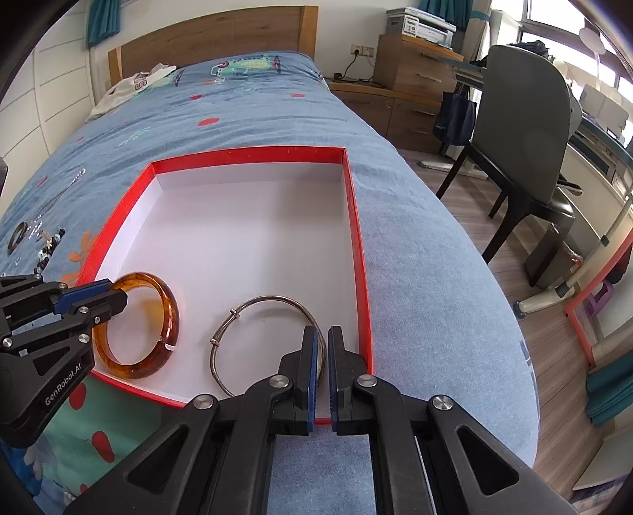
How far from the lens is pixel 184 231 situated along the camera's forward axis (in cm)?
18.6

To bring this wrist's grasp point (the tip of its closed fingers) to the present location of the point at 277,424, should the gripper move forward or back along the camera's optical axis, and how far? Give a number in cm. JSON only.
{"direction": "back", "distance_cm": 6.5}

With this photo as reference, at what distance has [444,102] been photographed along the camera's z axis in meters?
1.056

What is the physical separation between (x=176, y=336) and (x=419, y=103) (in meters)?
1.746

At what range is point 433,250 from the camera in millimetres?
191

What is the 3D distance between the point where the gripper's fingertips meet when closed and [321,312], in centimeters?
2.3

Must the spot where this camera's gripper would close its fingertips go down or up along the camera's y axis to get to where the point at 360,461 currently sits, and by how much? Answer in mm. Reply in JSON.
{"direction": "down", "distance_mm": 58}

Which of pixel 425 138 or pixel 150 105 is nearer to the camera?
pixel 150 105

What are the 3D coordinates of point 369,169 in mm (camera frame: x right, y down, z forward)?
(55, -117, 264)

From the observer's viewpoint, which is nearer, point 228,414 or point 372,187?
point 228,414

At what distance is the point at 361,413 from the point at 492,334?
0.140m

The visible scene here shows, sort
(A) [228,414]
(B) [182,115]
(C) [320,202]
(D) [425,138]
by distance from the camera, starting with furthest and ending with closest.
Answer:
1. (D) [425,138]
2. (B) [182,115]
3. (C) [320,202]
4. (A) [228,414]

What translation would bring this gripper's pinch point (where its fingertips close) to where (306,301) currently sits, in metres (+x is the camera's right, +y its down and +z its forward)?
(-0.011, -0.016, 0.025)

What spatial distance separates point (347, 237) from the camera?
177 mm

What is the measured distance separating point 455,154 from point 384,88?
0.691 m

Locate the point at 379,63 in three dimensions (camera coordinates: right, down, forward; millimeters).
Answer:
(403, -1457, 1235)

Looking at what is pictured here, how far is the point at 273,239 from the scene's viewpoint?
0.185m

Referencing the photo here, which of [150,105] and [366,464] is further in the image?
[150,105]

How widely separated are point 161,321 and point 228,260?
6.7 centimetres

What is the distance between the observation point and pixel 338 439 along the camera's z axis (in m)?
0.100

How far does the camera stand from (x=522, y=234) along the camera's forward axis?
1074 mm

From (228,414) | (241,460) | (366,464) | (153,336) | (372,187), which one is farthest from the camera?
(372,187)

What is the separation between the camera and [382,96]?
1.204 metres

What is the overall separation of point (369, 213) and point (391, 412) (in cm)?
17.7

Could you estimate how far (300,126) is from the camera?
0.343m

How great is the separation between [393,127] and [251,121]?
1.370 meters

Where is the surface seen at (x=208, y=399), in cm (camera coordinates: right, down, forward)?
(-3.6, 4.2, 6.4)
